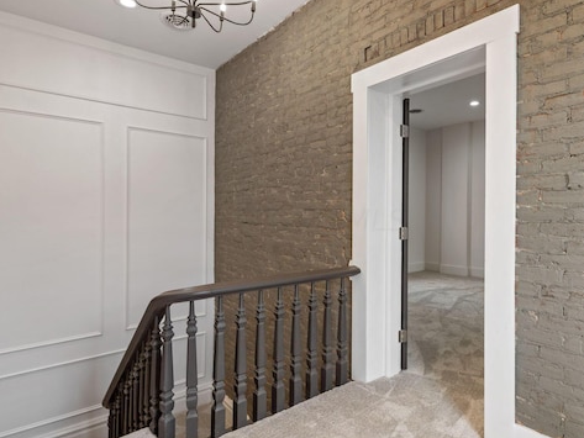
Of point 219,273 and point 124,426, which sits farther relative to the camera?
point 219,273

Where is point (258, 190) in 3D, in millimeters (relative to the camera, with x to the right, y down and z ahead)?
(-320, -284, 3989)

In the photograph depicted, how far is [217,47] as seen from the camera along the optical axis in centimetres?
425

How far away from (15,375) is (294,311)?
3036 mm

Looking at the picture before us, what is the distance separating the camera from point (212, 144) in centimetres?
494

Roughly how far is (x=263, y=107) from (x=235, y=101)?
0.69 meters

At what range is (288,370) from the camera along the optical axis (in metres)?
3.45

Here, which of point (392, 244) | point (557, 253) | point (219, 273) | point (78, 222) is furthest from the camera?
point (219, 273)

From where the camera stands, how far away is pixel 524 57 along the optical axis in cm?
177

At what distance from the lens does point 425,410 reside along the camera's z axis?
226cm

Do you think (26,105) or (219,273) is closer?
(26,105)

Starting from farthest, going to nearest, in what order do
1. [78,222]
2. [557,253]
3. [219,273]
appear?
[219,273] → [78,222] → [557,253]

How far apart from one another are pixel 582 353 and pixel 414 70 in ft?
5.62

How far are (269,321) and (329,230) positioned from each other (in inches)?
51.0

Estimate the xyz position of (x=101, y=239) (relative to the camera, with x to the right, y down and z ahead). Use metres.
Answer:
(-1.93, 0.22, 4.25)

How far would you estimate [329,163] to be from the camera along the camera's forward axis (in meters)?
3.02

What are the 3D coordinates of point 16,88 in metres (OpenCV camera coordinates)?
(-2.48, -1.19, 3.83)

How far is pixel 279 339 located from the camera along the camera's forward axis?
2.40 meters

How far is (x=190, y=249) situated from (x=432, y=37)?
3580mm

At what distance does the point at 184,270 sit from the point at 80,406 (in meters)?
1.64

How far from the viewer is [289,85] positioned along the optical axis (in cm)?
349

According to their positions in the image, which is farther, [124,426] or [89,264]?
[89,264]

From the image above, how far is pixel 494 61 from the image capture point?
186 cm
